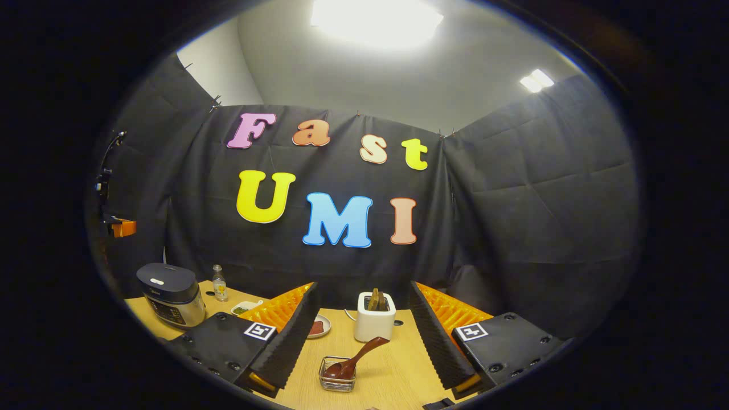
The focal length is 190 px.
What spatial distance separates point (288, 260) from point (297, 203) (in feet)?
1.172

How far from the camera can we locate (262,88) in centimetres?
185.9

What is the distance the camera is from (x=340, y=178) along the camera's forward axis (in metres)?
1.042

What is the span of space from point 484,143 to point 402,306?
48.50 inches

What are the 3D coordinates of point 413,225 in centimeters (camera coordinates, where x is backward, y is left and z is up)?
(-104.2, -27.5, -10.8)

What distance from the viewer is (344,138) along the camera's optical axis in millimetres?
1100

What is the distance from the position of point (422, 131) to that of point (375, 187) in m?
0.673

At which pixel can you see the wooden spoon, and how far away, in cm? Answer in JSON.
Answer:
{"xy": [371, 345], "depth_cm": 26.4}

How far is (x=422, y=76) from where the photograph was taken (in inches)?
61.22

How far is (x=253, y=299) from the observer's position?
0.666 metres

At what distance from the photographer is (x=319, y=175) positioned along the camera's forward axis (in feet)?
3.341

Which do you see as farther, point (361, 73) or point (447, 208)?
point (361, 73)

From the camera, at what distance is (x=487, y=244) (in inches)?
30.50

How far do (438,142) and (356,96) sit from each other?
159.3cm

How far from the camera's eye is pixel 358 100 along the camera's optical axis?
215.3 centimetres

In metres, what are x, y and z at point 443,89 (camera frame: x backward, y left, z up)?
(-1.667, -0.972, 1.686)

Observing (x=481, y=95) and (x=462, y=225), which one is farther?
(x=481, y=95)
